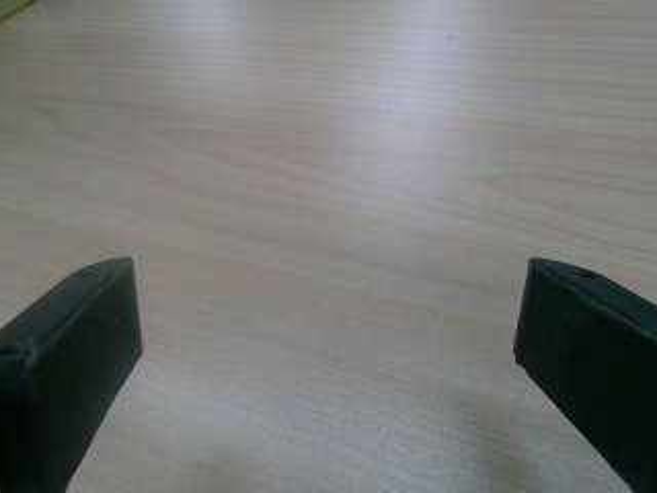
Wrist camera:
What's the distance from my viewpoint to the spot at pixel (x=501, y=31)?
Answer: approximately 252 mm
Out of the spot at pixel (x=323, y=31) and the spot at pixel (x=319, y=105), which is closer in?
Answer: the spot at pixel (x=319, y=105)
Estimate the distance between the camera and the spot at pixel (x=335, y=311).
Answer: approximately 139 mm
